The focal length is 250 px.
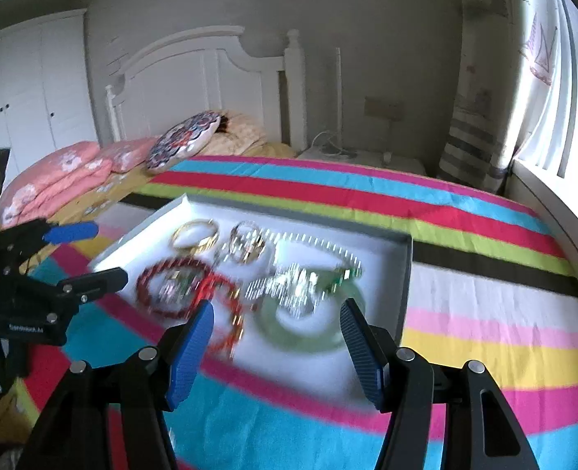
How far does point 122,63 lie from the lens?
122.3 cm

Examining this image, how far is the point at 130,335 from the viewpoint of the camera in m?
0.179

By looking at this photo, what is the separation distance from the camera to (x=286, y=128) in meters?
1.128

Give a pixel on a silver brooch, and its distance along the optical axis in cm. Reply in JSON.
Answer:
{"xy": [294, 285], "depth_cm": 18.8}

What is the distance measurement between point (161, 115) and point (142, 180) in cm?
64.2

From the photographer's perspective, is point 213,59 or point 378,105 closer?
point 378,105

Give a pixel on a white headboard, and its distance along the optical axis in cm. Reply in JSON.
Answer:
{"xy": [194, 77], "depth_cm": 111.7}

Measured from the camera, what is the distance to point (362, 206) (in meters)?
0.345

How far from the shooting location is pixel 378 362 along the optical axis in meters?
0.072

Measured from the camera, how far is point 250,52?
0.978 meters

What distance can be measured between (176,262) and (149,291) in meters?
0.040

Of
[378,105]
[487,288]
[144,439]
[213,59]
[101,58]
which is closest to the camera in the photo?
[144,439]

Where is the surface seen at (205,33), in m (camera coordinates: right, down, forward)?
(-0.409, -1.033, 0.941)

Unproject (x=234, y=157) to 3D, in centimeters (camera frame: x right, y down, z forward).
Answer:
(-12.5, -17.9, 56.0)

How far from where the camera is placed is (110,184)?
0.991 m

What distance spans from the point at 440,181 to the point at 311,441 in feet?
1.536

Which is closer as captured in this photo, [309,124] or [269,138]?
[309,124]

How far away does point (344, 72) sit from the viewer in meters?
0.897

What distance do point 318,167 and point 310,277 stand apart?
317mm
